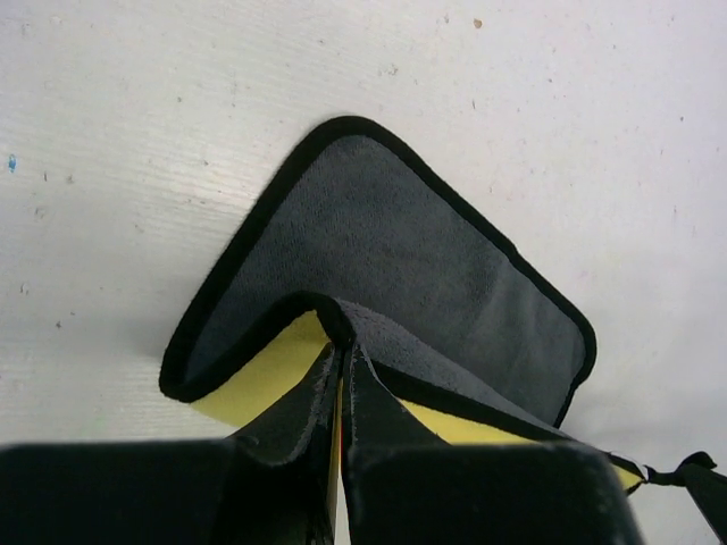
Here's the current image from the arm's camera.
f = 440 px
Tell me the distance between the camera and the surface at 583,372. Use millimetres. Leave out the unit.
356
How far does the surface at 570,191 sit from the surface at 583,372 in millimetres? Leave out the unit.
147
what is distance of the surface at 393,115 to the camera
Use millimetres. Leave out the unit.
242
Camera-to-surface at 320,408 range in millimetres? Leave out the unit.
91
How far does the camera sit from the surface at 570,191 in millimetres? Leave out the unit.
323
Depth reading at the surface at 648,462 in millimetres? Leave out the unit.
431
